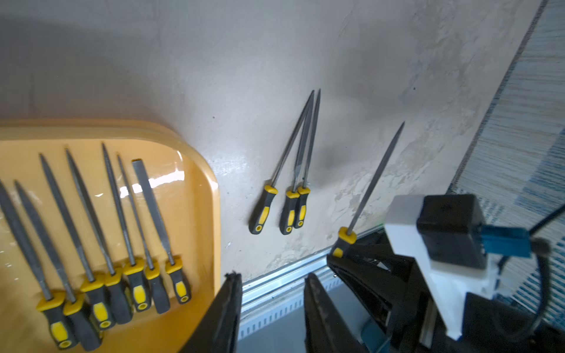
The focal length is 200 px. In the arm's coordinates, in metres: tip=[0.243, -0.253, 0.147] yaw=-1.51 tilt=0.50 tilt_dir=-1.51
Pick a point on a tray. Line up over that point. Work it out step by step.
Tray: at (185, 184)
Spot straight below the gripper: (211, 169)
Offset right in the image ~ -0.027 m
Offset up in the image ~ -0.007 m
Image right, in the arm's axes = (cos(yaw), sin(yaw)) = (cos(-1.51), sin(-1.51)) = (0.061, -0.998)
Image up, in the arm's axes = (-sin(yaw), cos(yaw)) = (0.998, 0.061)
Move = offset right * image right + offset up * image up = -0.027 * (0.061, -0.998) + (-0.007) * (0.998, 0.061) = (-0.009, 0.027) m
New position = tip + move = (0.243, -0.253) + (-0.009, 0.027) = (0.234, -0.226) m
Length of the move = sqrt((-0.009)**2 + 0.027**2) = 0.028 m
Lined up before moving (within 0.02 m)? 0.028 >= 0.02, so no
